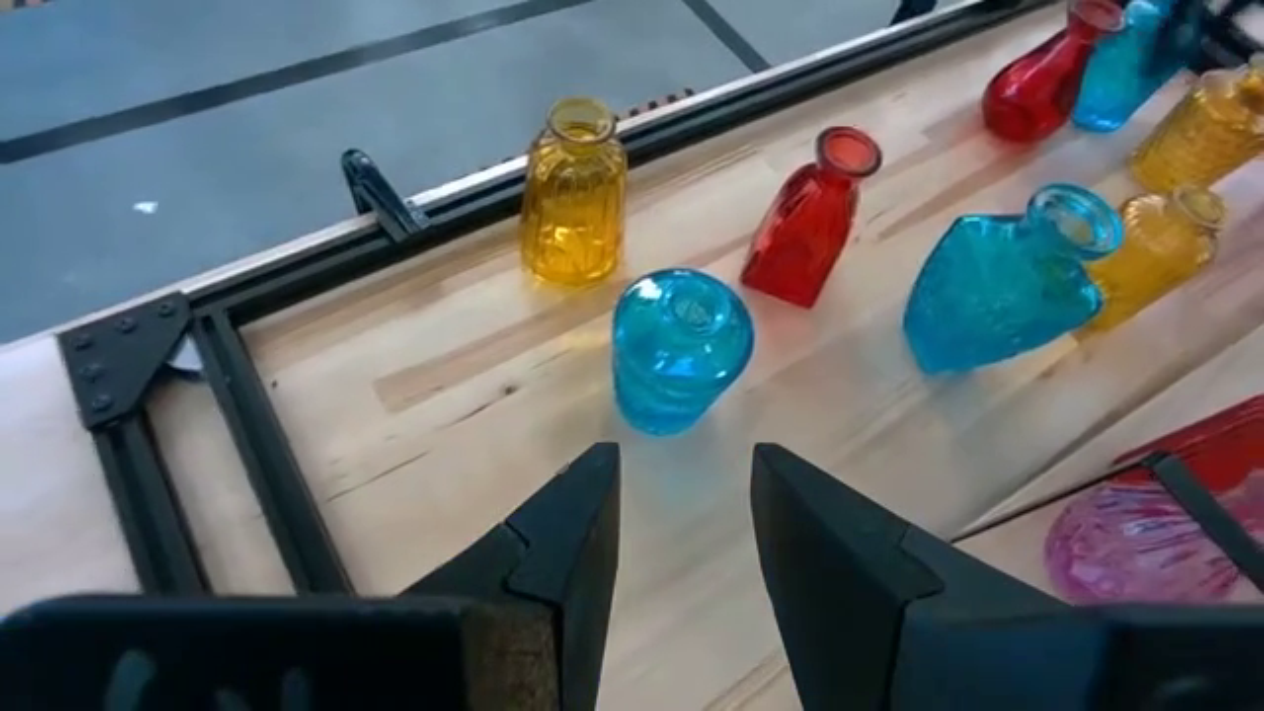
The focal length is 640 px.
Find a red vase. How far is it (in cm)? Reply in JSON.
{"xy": [800, 237], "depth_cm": 38.1}
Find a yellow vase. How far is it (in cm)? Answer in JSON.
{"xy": [577, 160], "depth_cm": 33.3}
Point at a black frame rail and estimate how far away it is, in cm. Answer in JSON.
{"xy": [115, 352], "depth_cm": 32.3}
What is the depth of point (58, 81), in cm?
152.2
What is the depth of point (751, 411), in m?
0.38
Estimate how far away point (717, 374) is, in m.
0.30
